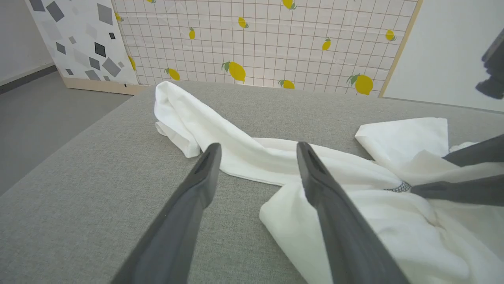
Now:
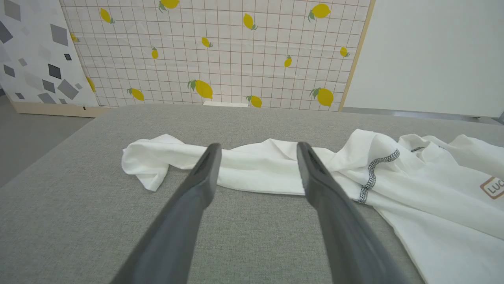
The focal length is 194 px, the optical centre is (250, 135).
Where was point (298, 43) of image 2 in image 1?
[339, 25]
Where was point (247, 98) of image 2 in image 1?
[280, 82]
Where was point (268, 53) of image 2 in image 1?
[306, 35]
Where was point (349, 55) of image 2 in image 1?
[395, 39]
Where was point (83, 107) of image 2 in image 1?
[124, 84]
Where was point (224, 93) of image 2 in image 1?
[257, 76]
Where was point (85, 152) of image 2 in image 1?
[134, 120]
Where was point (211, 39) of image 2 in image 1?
[247, 19]
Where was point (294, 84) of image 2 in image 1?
[331, 69]
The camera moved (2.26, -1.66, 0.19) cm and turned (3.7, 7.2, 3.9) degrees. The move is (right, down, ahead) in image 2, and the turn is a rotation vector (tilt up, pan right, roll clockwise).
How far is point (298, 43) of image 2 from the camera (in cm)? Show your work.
Same point in image 1: (339, 25)
Lens distortion: small
With the camera's turn undone = (339, 25) rotated by (-3.7, -7.2, -3.9) degrees = (302, 41)
Disparity in x = 302 − 298 = 4 px, too small to triangulate
Estimated depth ≈ 80.9 cm
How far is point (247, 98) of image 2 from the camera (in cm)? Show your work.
Same point in image 1: (280, 82)
Lens distortion: small
With the camera's turn undone = (280, 82) rotated by (-3.7, -7.2, -3.9) degrees = (252, 95)
Disparity in x = 252 − 247 = 5 px, too small to triangulate
Estimated depth ≈ 95.3 cm
